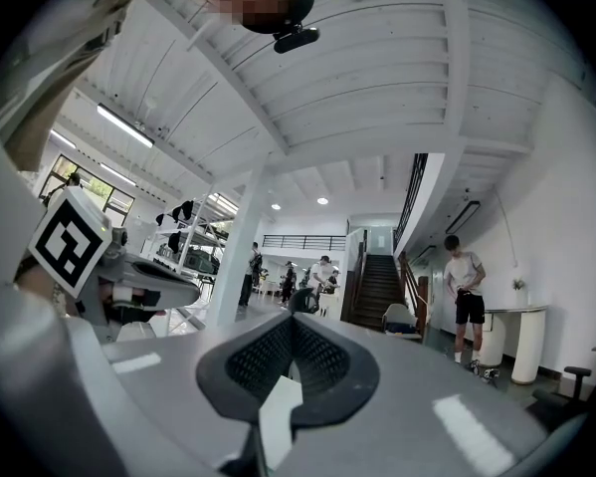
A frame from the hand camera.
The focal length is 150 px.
- the spot at pixel 166,165 z-depth: 2.52 m.
- the spot at pixel 171,163 farther than the spot at pixel 334,153 by: 0.87 m.
- farther of the spot at pixel 176,174 and the spot at pixel 280,125: The spot at pixel 176,174.
- foreground pick, the spot at pixel 400,123 vs the spot at pixel 378,320: The spot at pixel 400,123.
- Euclidean the spot at pixel 378,320–the spot at pixel 334,153: 3.28 m.
- range the spot at pixel 280,125 to the spot at pixel 166,165: 2.91 m.
